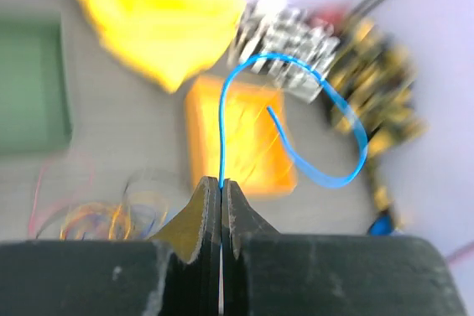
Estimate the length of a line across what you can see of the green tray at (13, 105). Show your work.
Actual span ≈ 19.6 cm
Opposite edges: (14, 13), (14, 152)
Span in the image = 152 − 13 = 139 px
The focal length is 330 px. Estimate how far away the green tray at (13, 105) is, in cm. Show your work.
Distance = focal length × actual span ÷ span in the image = 330 × 19.6 ÷ 139 = 46.5 cm
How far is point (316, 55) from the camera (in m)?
0.732
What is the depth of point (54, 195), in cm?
46.0
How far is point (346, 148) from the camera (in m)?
0.817
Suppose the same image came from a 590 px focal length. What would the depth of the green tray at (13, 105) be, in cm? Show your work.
Distance = focal length × actual span ÷ span in the image = 590 × 19.6 ÷ 139 = 83.2 cm
